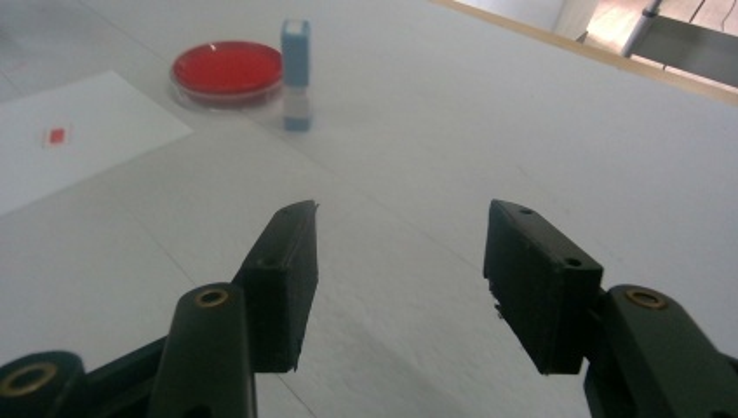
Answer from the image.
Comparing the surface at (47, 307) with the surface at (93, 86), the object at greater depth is the surface at (93, 86).
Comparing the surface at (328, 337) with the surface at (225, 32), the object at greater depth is the surface at (225, 32).
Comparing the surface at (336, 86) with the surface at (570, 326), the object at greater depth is the surface at (336, 86).
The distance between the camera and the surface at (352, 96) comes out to 27.3 centimeters.
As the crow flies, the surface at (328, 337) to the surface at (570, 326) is 9.5 centimeters.
